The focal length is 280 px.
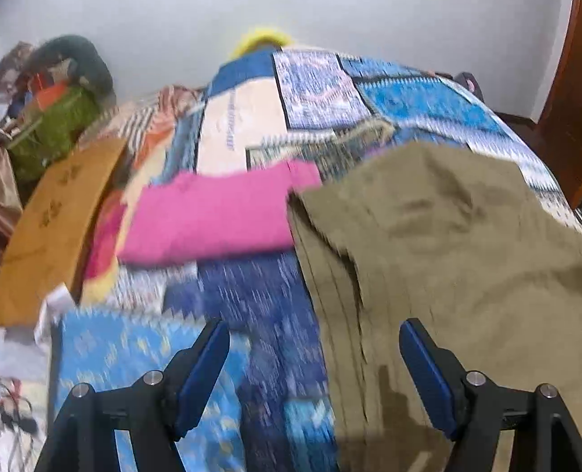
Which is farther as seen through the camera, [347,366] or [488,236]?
[488,236]

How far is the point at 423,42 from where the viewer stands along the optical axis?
1164mm

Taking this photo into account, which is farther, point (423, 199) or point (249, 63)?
point (249, 63)

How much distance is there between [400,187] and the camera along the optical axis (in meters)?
0.262

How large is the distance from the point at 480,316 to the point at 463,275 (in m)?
0.037

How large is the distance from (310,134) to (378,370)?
16.32 inches

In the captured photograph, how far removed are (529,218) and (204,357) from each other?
348 millimetres

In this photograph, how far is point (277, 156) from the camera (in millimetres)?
446

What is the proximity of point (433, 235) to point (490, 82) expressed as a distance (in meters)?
1.973

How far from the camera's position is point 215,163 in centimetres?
44.4

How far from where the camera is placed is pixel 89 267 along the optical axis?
1.004ft

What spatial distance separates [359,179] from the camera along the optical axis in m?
0.271

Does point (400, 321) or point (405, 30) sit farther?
point (405, 30)

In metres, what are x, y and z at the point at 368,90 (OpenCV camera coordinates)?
(0.161, -0.318, 0.523)

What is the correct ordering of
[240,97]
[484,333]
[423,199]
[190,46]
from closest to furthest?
[484,333]
[423,199]
[240,97]
[190,46]

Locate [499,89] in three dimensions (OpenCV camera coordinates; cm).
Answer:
(145.0, -109.6, 134.8)

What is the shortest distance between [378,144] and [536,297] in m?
0.268

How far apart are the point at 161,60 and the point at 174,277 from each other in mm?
1423

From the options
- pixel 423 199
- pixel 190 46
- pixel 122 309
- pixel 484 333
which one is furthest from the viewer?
pixel 190 46

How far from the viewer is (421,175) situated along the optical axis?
272mm

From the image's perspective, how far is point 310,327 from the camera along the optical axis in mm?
193

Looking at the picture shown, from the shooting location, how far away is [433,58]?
123.6cm

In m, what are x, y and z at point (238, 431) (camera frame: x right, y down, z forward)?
(-0.044, 0.150, 0.171)
